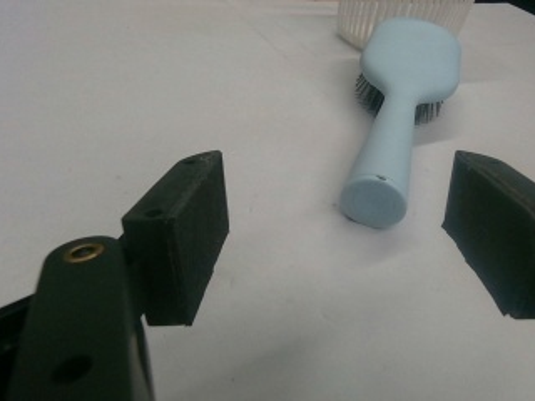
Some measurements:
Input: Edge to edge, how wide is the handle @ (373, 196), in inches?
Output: Roughly 1.0 inches.
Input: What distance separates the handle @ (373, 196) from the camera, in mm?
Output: Its depth is about 163 millimetres.
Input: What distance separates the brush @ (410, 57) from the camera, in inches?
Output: 9.9 inches, roughly.
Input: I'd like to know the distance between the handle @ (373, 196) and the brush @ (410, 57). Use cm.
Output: 13.7 centimetres or so.
